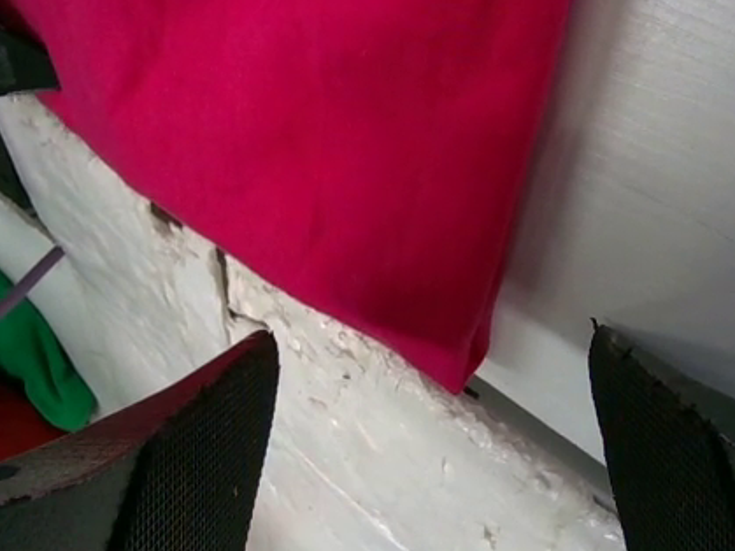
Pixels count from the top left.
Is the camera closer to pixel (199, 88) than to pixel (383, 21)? No.
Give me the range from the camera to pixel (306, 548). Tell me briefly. About 0.341m.
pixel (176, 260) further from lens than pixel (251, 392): Yes.
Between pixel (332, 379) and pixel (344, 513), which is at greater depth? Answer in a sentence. That's pixel (344, 513).
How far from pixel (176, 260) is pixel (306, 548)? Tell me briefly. 0.162m
